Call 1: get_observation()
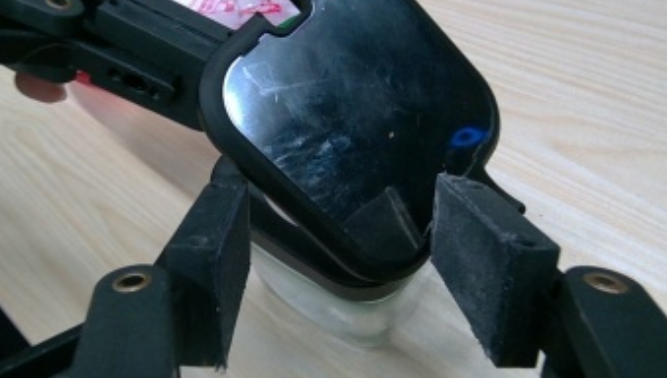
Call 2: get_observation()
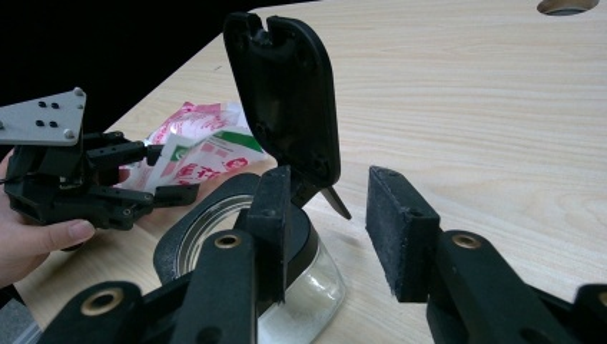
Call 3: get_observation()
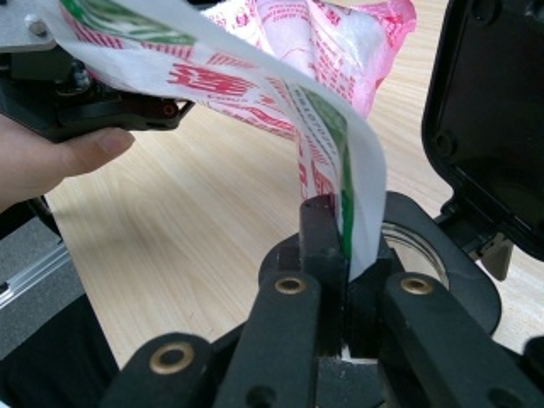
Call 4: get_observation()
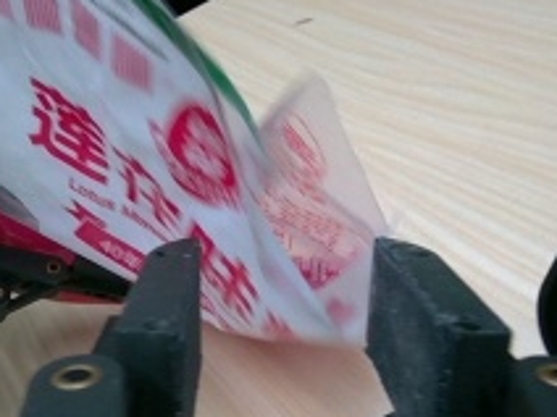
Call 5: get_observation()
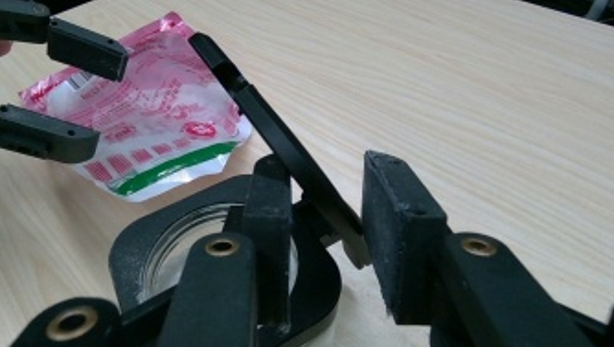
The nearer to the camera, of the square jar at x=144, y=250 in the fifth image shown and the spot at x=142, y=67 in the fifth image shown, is the square jar at x=144, y=250 in the fifth image shown.
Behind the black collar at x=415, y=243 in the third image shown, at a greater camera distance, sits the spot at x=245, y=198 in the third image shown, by sixteen centimetres.
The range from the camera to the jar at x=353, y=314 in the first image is twenty centimetres.
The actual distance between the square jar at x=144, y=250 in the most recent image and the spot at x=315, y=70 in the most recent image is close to twenty-six centimetres.
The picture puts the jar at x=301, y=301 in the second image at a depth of twenty centimetres.
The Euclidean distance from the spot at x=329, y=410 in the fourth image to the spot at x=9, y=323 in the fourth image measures seventeen centimetres.
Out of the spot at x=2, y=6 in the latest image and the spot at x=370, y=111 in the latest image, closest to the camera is the spot at x=2, y=6 in the latest image.
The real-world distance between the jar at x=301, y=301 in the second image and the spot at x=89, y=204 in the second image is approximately eighteen centimetres.
